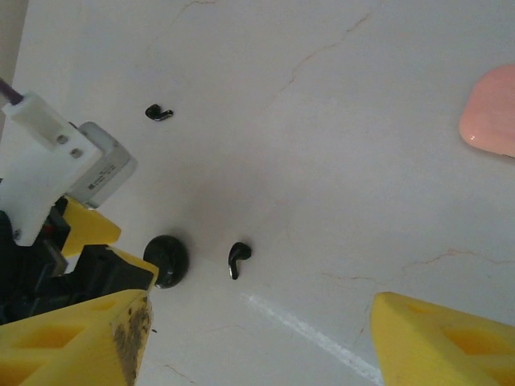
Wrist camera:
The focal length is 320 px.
From the wrist camera view, is the pale pink case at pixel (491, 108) on the gripper's left side?
no
Depth reading at the pale pink case, in mm? A rough figure will do.
roughly 161mm
